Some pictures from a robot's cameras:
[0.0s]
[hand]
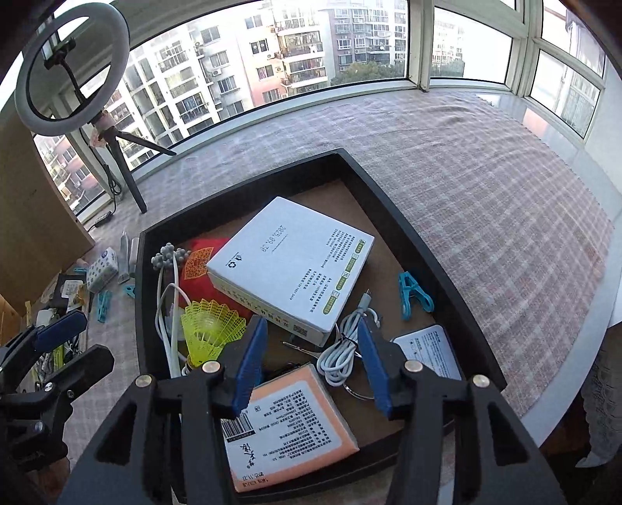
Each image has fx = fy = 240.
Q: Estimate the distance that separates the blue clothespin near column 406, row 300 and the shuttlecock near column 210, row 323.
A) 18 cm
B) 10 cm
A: A) 18 cm
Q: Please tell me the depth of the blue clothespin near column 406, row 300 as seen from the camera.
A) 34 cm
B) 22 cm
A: B) 22 cm
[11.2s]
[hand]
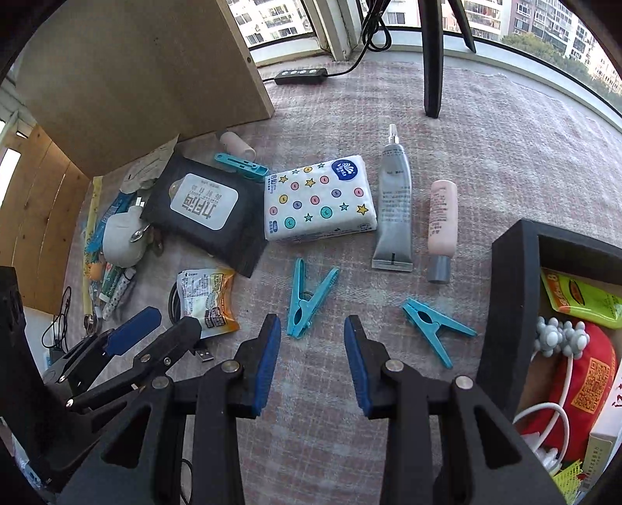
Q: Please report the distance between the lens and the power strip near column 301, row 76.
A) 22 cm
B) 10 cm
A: A) 22 cm
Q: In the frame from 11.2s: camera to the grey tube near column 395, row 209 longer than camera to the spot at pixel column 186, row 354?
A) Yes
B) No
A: B) No
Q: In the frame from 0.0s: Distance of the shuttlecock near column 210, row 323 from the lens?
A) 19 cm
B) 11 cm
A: A) 19 cm
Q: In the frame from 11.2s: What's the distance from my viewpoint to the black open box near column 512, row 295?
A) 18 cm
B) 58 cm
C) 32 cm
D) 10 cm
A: D) 10 cm
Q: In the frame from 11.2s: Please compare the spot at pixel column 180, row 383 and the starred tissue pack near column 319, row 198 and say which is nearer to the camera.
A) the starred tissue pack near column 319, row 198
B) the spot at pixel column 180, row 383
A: B) the spot at pixel column 180, row 383
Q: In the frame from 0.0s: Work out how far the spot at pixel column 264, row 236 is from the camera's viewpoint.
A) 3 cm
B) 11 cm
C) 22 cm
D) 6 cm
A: C) 22 cm
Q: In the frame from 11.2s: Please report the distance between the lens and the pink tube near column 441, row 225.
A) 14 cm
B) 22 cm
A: A) 14 cm
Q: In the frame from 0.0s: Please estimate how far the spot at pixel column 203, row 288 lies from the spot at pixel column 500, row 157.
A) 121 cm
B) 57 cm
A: B) 57 cm
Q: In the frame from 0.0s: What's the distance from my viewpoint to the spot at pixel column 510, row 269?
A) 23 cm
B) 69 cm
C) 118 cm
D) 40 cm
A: A) 23 cm
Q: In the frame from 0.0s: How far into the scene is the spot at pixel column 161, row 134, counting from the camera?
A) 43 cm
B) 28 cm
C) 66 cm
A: A) 43 cm
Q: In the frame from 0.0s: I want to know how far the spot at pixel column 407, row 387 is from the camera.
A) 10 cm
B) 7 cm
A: B) 7 cm
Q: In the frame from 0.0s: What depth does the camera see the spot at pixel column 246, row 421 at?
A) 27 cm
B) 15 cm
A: B) 15 cm
